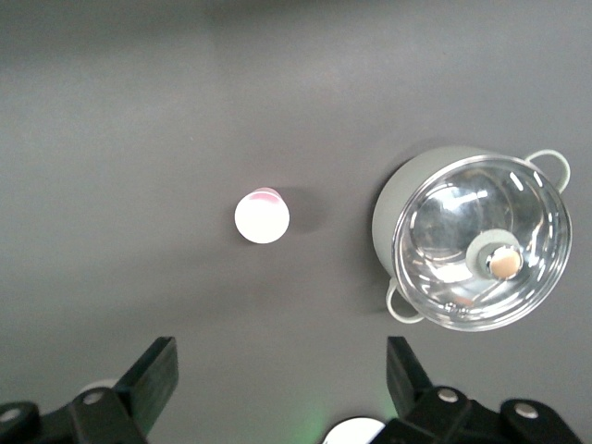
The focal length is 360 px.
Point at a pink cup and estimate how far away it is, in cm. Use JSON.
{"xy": [262, 215], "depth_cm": 50.2}
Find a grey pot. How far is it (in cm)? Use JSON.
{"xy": [394, 209], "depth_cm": 49.5}
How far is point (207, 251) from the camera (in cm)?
60.9
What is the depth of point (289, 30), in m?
0.522
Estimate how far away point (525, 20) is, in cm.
52.9
